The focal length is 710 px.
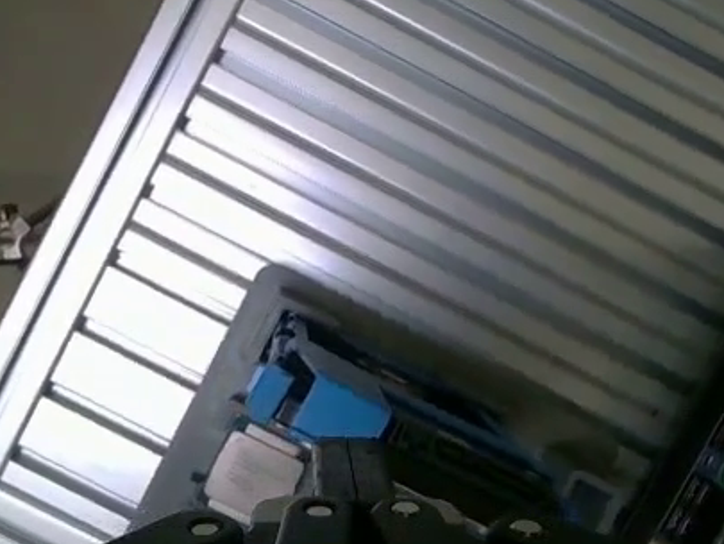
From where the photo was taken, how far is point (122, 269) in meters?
0.366

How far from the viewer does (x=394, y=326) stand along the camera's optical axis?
1.252ft

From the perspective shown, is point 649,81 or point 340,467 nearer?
point 340,467

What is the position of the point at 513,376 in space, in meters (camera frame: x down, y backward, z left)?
(0.056, -0.390, -0.081)

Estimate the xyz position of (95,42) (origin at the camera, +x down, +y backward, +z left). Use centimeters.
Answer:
(-37.2, -110.0, 43.0)

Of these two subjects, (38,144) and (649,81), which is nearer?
(649,81)

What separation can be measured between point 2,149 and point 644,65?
3.354 feet

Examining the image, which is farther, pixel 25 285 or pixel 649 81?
pixel 649 81

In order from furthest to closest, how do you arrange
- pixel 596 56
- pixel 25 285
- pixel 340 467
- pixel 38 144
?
pixel 38 144
pixel 596 56
pixel 25 285
pixel 340 467

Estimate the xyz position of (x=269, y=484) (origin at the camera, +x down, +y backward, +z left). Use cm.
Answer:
(10.8, -35.7, 4.8)

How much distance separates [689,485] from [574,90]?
21.5cm

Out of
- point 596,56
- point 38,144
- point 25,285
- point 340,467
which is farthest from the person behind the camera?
point 38,144

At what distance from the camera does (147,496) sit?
0.367 meters

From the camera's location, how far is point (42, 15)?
3.586ft

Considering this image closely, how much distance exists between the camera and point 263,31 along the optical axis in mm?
368

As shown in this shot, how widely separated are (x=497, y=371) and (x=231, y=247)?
0.157 m

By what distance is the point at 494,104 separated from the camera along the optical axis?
0.382 m

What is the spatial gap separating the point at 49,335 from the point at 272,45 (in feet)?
0.637

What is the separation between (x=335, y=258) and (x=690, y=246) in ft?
0.630

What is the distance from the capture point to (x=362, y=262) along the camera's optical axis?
378mm

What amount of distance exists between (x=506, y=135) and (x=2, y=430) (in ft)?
1.025

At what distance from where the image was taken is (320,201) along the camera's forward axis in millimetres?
375

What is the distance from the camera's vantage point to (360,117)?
37.5 cm
